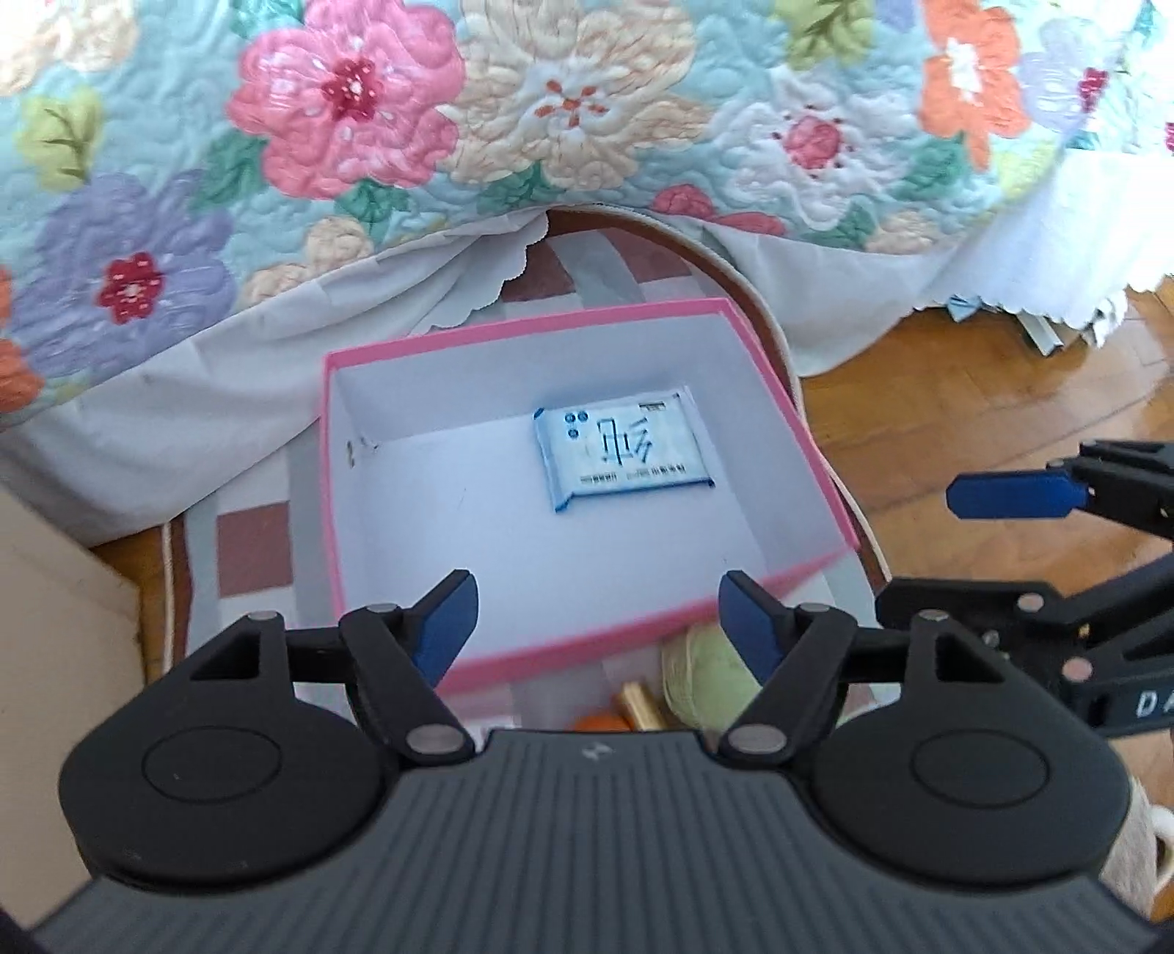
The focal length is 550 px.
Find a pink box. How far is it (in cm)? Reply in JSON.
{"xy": [434, 481], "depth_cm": 39.8}
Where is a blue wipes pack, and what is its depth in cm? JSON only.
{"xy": [625, 445], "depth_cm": 41.4}
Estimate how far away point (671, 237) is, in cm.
39.0
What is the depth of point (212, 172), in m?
0.248
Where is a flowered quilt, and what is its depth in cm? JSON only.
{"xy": [197, 157], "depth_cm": 23.3}
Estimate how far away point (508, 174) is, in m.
0.322
